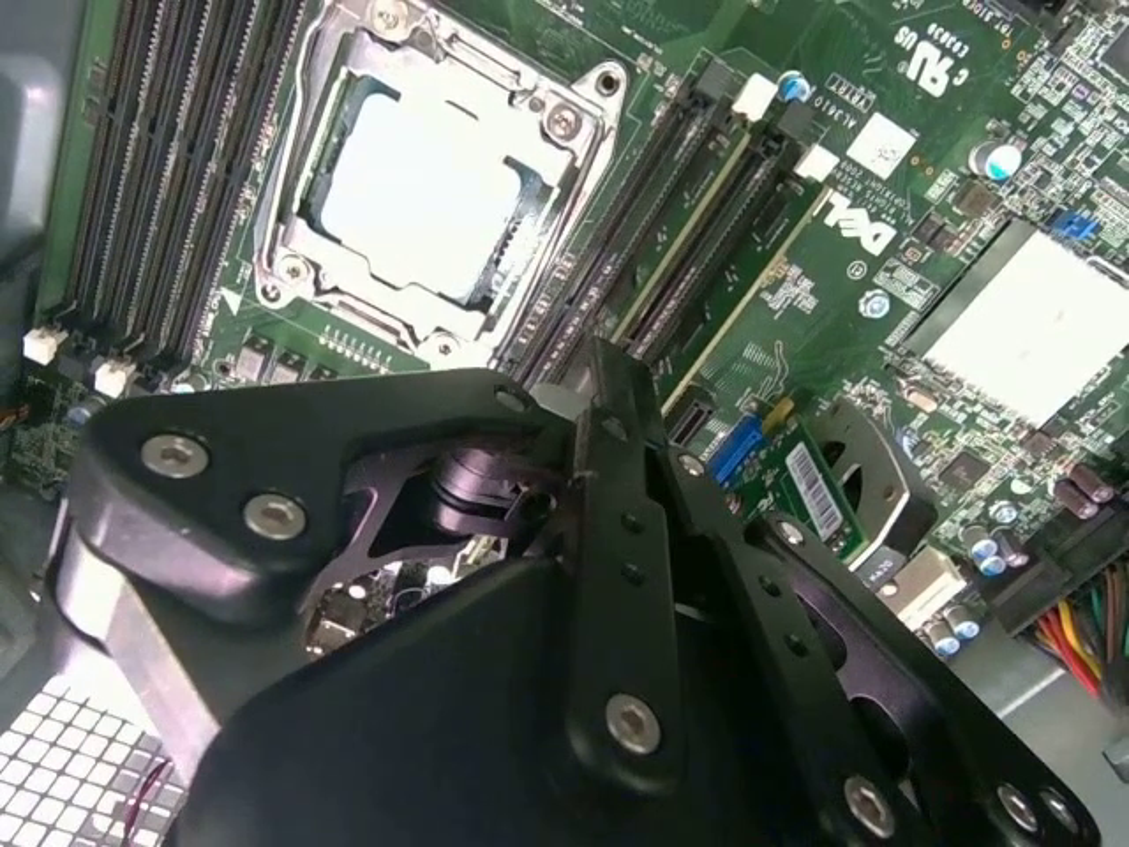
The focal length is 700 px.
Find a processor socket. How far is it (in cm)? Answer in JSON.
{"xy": [448, 166], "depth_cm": 17.4}
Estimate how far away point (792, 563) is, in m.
0.117
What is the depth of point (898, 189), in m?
0.178
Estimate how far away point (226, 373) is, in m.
0.215
